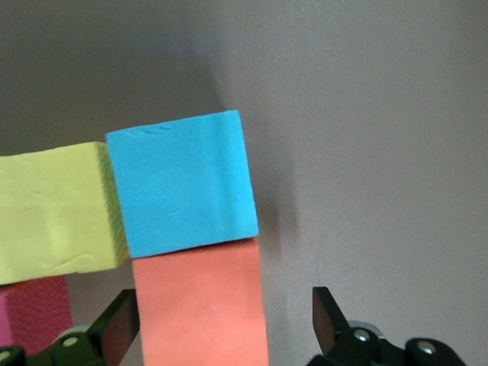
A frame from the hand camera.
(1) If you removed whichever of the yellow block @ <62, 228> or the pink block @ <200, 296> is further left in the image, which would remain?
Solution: the pink block
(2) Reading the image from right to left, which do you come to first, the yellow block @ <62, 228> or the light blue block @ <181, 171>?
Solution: the light blue block
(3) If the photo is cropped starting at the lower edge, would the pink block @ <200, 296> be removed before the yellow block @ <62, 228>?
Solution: yes
